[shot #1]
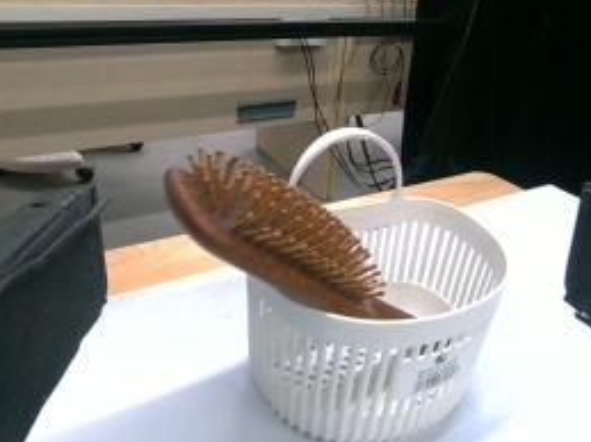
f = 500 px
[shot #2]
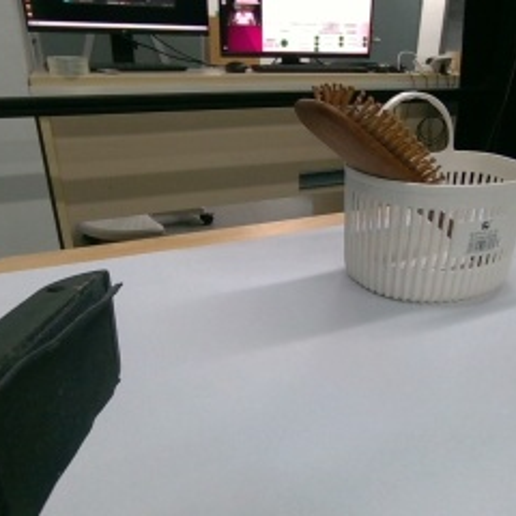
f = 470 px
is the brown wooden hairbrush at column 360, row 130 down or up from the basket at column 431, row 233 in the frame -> Up
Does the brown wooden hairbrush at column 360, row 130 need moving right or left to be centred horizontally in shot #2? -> Left
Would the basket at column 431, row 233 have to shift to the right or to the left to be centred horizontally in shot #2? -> Left
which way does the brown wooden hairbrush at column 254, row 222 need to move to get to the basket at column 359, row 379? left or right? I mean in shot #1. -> Right
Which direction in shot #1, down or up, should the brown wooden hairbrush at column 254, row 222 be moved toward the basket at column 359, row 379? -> Down
